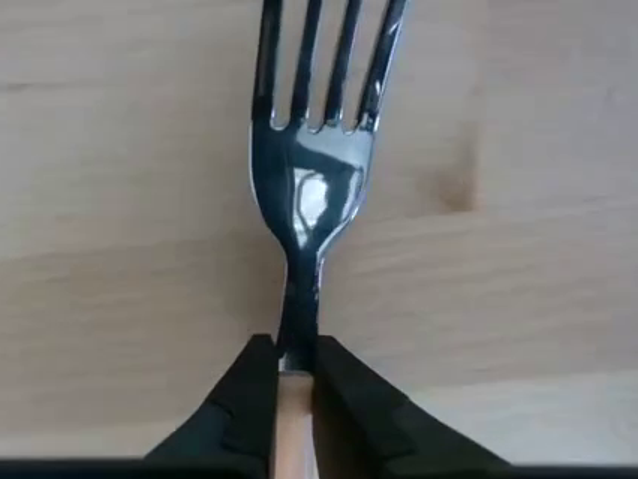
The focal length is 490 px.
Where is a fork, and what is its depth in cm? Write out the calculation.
Position in the image: (309, 159)
Opposite edges: (250, 166), (364, 189)
Size in pixels = √((364 − 250)² + (189 − 166)²) = 116 px
Physical size ≈ 2.2 cm
Depth = focal length × physical size / size in pixels = 490 × 2.2 / 116 = 9.3 cm
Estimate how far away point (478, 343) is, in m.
0.121
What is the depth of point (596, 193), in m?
0.108
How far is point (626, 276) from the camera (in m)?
0.116
